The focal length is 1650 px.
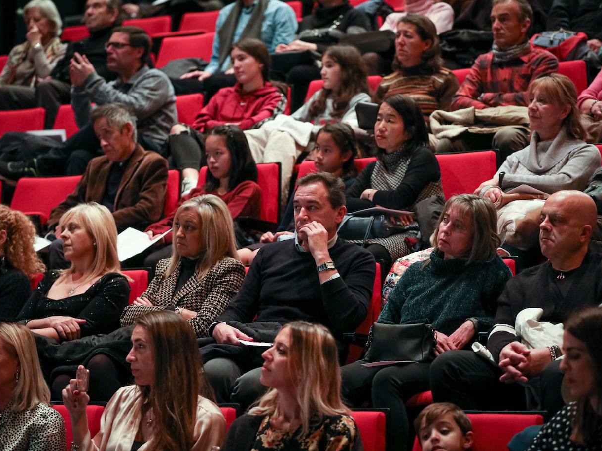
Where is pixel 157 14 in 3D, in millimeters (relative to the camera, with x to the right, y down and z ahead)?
(-1344, -1984, 15422)

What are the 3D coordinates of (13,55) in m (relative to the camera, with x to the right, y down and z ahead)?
(-2.32, -1.37, 13.28)

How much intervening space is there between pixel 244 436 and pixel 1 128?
310 inches

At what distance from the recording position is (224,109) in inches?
414

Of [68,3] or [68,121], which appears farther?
[68,3]

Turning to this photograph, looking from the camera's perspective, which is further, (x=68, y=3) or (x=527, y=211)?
(x=68, y=3)

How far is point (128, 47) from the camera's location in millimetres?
10694

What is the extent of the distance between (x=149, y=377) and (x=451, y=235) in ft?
3.97

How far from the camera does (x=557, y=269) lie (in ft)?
17.6

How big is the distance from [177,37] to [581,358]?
10.2 meters

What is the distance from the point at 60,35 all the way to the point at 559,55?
5.59 meters

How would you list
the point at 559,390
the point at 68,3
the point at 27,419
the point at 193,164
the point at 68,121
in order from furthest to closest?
the point at 68,3 → the point at 68,121 → the point at 193,164 → the point at 27,419 → the point at 559,390

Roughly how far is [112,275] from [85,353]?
0.80 m

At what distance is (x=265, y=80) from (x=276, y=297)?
4.55 meters

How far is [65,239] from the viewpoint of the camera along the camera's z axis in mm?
7054

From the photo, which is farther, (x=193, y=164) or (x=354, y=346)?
(x=193, y=164)

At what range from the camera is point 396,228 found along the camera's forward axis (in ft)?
23.5

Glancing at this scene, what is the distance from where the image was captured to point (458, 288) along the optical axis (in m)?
5.60

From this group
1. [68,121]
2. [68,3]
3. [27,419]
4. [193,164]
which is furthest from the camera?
[68,3]

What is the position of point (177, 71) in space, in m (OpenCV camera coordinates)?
(-0.93, -1.17, 12.42)

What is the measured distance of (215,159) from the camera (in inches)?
330

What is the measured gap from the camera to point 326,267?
5.79 m

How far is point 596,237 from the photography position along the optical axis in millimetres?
6213
